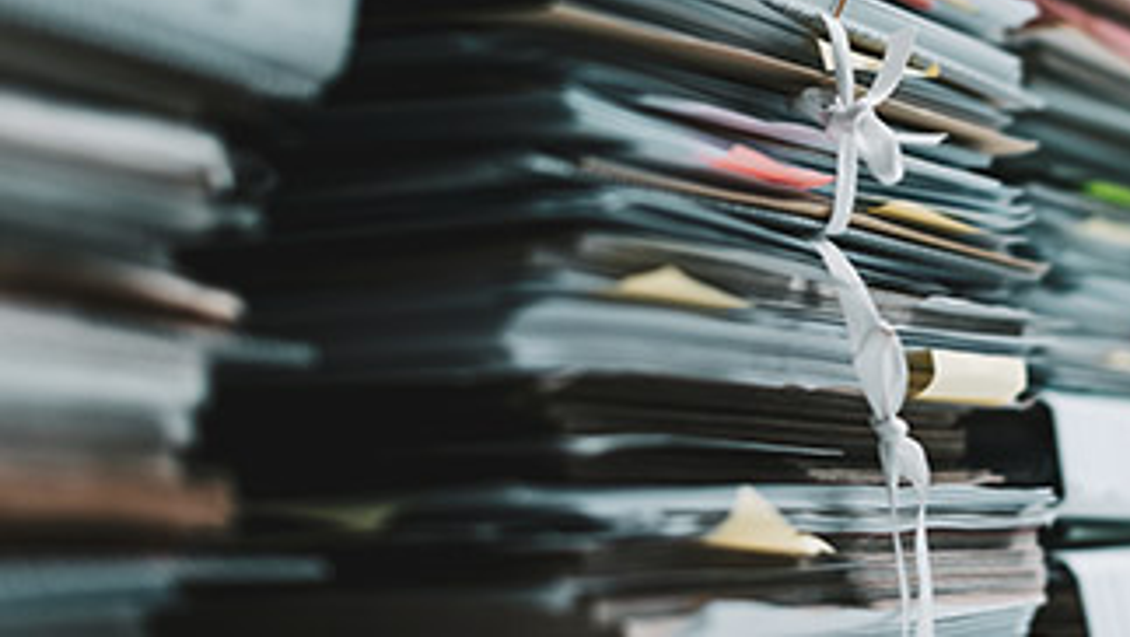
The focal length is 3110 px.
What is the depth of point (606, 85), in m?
1.34
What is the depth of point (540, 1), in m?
1.31
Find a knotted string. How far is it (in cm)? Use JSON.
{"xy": [865, 120], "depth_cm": 150.8}
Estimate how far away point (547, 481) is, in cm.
128.6
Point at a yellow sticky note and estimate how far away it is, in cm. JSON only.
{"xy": [676, 292], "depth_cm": 133.9}
